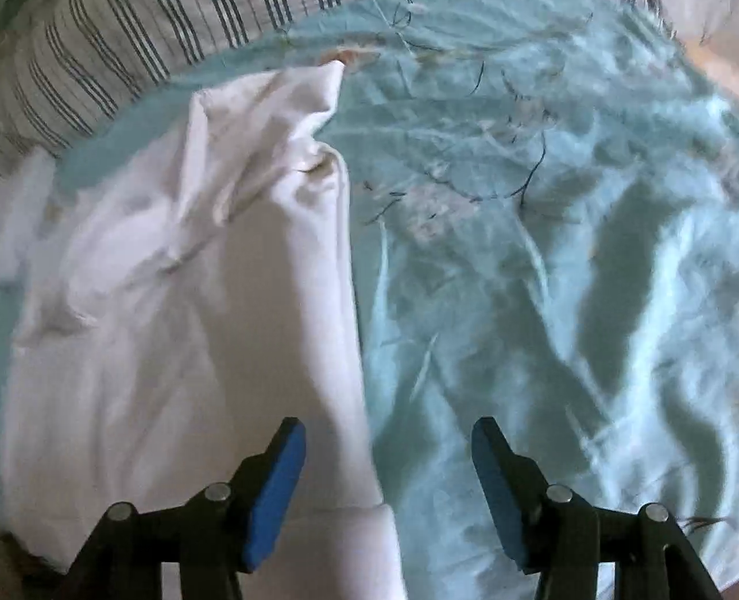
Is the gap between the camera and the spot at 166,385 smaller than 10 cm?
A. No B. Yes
A

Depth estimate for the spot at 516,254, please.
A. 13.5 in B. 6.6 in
B

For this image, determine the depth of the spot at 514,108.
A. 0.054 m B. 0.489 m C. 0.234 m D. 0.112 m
C

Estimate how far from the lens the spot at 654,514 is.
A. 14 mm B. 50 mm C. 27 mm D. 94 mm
B

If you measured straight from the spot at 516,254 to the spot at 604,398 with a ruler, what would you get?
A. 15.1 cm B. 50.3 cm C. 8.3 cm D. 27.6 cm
C

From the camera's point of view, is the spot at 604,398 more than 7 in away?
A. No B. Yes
A

